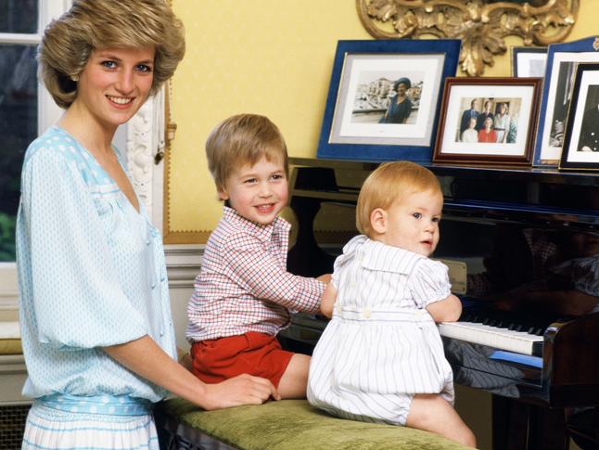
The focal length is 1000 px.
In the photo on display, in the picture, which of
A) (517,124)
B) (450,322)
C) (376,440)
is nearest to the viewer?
(376,440)

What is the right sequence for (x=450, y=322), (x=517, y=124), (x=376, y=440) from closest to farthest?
(x=376, y=440) < (x=450, y=322) < (x=517, y=124)

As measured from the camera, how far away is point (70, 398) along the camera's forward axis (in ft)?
7.00

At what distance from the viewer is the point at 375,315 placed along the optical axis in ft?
7.46

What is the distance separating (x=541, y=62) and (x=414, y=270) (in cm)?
147

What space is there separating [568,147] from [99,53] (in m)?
1.31

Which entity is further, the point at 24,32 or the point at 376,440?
the point at 24,32

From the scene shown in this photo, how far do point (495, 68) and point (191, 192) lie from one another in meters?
1.22

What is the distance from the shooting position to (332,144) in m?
3.43

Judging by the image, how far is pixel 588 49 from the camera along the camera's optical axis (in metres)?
2.90

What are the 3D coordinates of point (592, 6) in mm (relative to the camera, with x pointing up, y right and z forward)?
(816, 1094, 3712)

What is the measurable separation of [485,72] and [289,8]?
2.51ft

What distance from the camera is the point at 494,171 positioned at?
8.57 feet

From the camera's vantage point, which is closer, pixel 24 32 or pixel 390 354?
pixel 390 354

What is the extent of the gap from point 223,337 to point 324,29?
1486 millimetres

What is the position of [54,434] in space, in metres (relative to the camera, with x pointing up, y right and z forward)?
(-0.44, -0.52, 2.11)

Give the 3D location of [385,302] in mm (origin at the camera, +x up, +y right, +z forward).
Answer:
(-176, 196, 2279)

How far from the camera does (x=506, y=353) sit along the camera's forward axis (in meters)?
2.30

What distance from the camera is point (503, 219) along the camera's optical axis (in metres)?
2.64

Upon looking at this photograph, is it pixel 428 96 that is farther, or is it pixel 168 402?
pixel 428 96

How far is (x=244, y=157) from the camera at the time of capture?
2533 millimetres

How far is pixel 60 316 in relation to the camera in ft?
6.74

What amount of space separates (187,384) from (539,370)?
0.79 m
